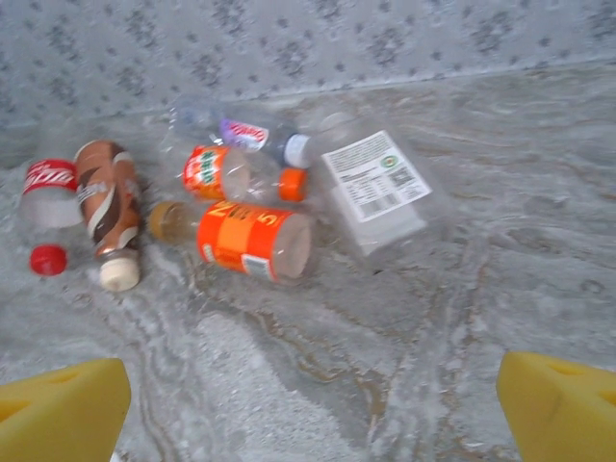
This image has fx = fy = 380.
The red cap near x=48, y=259 is where the yellow-labelled bottle near x=264, y=243 has to end up. Which way does it move, left or right?
Left
From the brown bottle near x=108, y=190, is the gripper toward the right or left edge of the image?
Right
